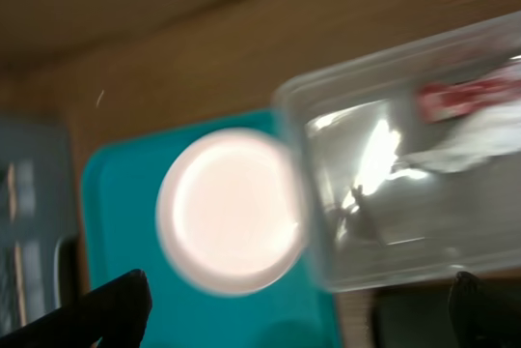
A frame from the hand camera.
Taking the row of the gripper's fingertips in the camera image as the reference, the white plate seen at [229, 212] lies above it.
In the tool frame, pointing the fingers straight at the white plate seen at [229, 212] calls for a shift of 8.1 centimeters left and 11.9 centimeters down.
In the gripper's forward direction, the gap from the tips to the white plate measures 23.6 centimeters.
